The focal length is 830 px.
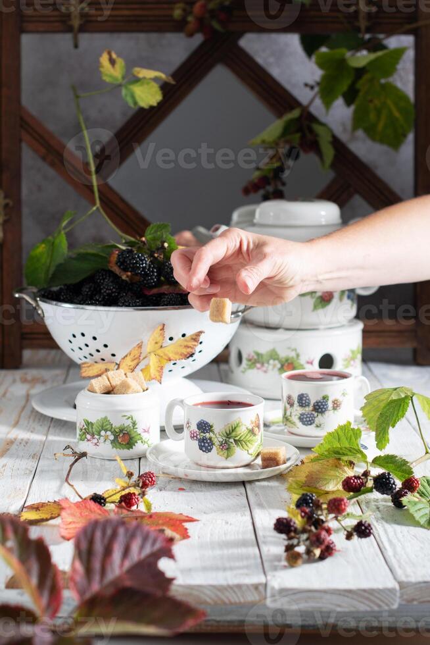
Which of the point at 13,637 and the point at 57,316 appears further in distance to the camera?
the point at 57,316

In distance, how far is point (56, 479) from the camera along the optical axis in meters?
0.93

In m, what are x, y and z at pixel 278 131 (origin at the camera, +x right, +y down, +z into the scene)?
(0.12, -0.37, 1.58)

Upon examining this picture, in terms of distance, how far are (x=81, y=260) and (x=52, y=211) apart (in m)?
1.03

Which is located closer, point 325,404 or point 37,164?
point 325,404

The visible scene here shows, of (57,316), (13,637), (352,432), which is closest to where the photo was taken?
(13,637)

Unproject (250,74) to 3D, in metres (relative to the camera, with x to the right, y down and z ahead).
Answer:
(0.07, -0.49, 1.64)

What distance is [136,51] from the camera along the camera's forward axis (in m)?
2.10

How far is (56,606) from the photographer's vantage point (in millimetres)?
524

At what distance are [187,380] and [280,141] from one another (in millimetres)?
580

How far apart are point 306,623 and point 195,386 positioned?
0.59m

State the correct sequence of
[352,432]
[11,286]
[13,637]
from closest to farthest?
[13,637] < [352,432] < [11,286]

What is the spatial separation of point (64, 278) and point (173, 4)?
25.2 inches

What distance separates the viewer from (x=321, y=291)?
4.18 feet

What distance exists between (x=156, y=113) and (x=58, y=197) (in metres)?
0.61

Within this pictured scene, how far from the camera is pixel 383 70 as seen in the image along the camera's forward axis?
5.00 ft

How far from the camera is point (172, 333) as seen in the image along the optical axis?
113 cm

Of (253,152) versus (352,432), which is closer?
(352,432)

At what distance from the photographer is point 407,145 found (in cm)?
213

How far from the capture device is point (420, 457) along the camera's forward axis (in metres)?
0.99

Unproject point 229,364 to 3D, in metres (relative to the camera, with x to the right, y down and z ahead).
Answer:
(0.03, 0.07, 1.40)

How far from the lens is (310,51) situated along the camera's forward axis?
1.62 m

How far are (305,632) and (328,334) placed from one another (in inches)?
26.9
